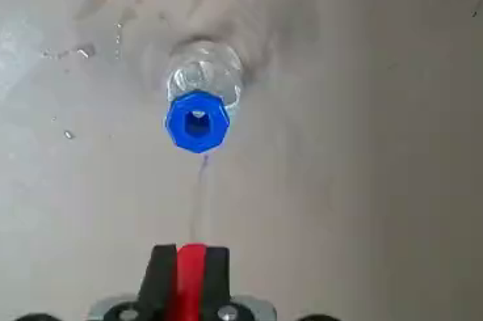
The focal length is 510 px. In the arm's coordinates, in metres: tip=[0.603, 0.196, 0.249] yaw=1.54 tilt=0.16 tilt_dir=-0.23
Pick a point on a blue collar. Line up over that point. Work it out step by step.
Blue collar: at (196, 119)
Spot straight below the gripper: (214, 124)
Offset right in the image ≈ -0.011 m
Offset up in the image ≈ 0.000 m
Image right, in the arm's axes = (cos(yaw), sin(yaw)) = (cos(1.54), sin(1.54)) = (0.031, 1.000)
Image up, in the arm's axes = (-sin(yaw), cos(yaw)) = (-1.000, 0.031)
Move = offset right × image right + offset up × image up = -0.011 × (0.031, 1.000) + 0.000 × (-1.000, 0.031) = (0.000, -0.011) m
Target = tip + move = (0.603, 0.196) + (0.000, -0.011) = (0.603, 0.185) m
Length of the move = √(0.000² + (-0.011)²) = 0.011 m
Lined up before the move (within 0.02 m)? 0.011 < 0.02, so yes
